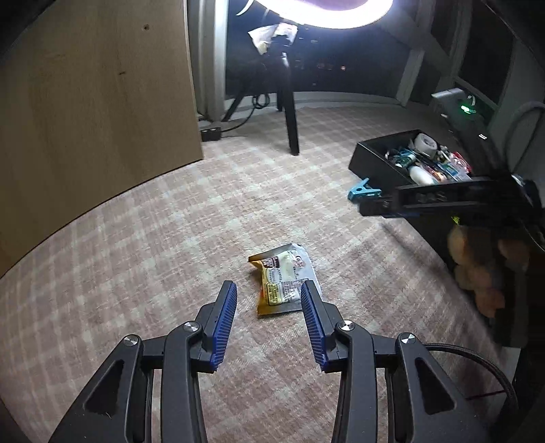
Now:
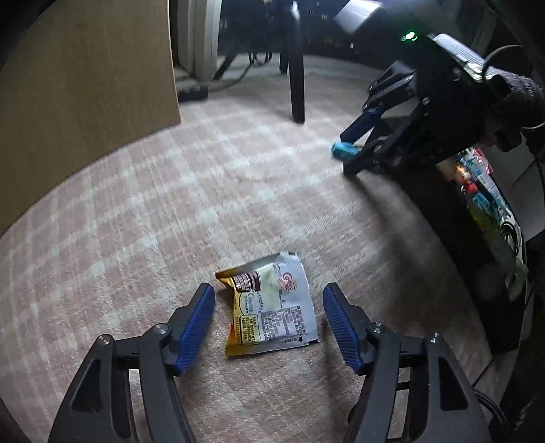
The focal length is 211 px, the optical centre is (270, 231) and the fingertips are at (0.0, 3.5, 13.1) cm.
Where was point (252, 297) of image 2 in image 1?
[274, 271]
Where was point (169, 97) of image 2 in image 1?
[194, 138]
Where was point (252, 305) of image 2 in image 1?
[274, 276]
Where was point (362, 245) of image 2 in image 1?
[348, 239]
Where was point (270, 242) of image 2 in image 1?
[279, 239]
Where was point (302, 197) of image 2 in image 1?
[301, 209]
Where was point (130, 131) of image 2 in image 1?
[165, 164]
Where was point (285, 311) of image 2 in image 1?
[298, 282]
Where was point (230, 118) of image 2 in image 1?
[242, 153]
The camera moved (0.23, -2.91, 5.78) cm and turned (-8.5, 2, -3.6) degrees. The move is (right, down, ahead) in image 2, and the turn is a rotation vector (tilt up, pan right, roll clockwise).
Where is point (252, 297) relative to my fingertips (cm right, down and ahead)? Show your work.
In image 1: (274, 271)
Lens distortion: small
Corrected for the turn = (274, 271) rotated by (8.5, -2, 3.6) degrees = (265, 239)
Shift in y = 239 - 297 = -58 px
Pixels from centre = 239 - 231 = 8 px
Depth = (focal length · move down - pixels from centre · move ahead) / shift = (211 · (-2.91) - 8 · 5.78) / (-58) = (-614.01 - 46.24) / (-58) = -660.25 / (-58) = 11.4 cm
Right of the camera = (x - centre x) · depth / focal length = (252 - 270) · 11.4 / 211 = -1.0 cm
Down from the camera = (y - centre y) · depth / focal length = (297 - 231) · 11.4 / 211 = 3.6 cm
Offset = (right, down, depth) - fingertips = (-1.0, 3.6, 11.4) - (0.0, 3.5, 13.1) = (-1.0, 0.1, -1.7) cm
Between the fingers? yes
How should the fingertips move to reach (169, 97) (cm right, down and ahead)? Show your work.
In image 1: (194, 138)
Lens distortion: too large to triangulate
Depth by eye ≈ 15.7 cm
Right of the camera ≈ -9.9 cm
Down from the camera ≈ -13.1 cm
Offset = (right, down, depth) - fingertips = (-9.9, -13.1, 15.7) - (0.0, 3.5, 13.1) = (-9.9, -16.6, 2.6) cm
Between the fingers? no
